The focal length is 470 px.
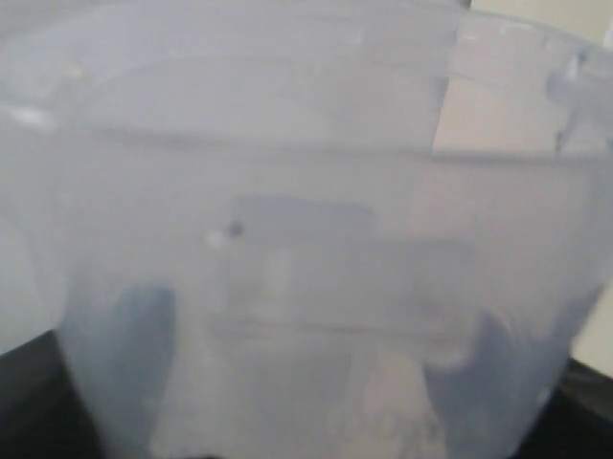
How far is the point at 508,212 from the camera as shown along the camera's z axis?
0.965ft

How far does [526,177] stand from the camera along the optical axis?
0.300 meters

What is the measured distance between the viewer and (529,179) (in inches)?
11.76

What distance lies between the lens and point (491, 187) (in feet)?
0.993

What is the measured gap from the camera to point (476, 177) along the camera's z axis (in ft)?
1.010
